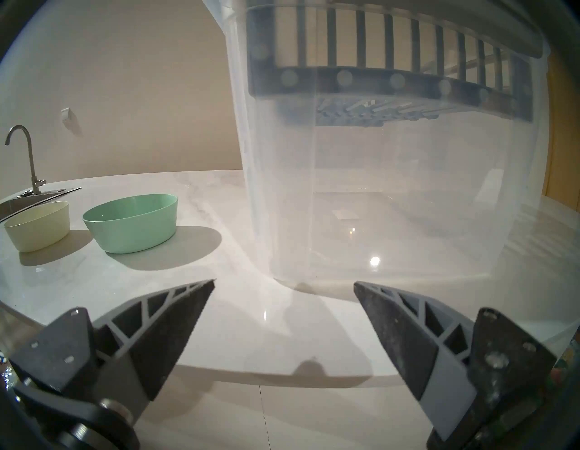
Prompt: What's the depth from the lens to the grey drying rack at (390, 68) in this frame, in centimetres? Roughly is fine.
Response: Looks like 12 cm.

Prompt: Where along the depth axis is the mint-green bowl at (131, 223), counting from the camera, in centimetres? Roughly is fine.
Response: 22 cm from the camera.

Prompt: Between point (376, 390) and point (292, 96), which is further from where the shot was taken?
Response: point (292, 96)

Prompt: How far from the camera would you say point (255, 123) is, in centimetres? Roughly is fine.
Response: Estimated at 13 cm.

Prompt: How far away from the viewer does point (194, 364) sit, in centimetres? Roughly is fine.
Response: It's about 12 cm away.

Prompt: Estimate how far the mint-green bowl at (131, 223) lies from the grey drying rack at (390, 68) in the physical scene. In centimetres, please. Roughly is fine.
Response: Roughly 27 cm.

